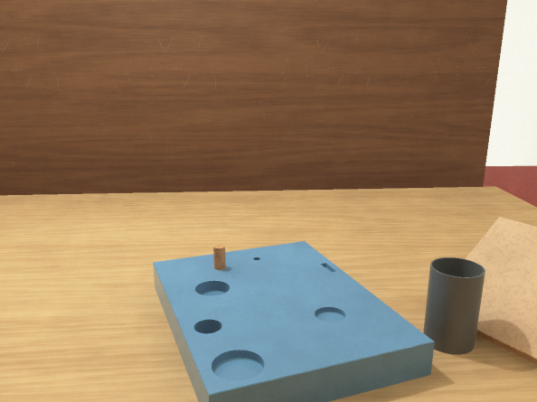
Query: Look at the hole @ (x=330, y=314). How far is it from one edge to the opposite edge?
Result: 24 mm
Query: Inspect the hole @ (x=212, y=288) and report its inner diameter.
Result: 30 mm
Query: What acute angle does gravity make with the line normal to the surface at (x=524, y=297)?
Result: 35°
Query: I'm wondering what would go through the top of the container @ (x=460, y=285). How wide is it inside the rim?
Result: 37 mm
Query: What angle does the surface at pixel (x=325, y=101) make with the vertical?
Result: 0°
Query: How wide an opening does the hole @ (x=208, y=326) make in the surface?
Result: 21 mm
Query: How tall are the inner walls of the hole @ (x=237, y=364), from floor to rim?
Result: 6 mm
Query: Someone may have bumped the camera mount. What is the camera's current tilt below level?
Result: 16°
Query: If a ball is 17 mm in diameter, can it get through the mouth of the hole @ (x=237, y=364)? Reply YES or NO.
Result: YES
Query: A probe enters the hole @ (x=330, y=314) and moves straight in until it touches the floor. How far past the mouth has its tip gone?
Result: 4 mm
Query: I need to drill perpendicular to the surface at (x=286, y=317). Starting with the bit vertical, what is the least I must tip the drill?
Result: 0°
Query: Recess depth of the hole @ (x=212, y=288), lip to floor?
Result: 10 mm
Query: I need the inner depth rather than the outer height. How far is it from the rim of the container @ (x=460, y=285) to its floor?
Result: 59 mm
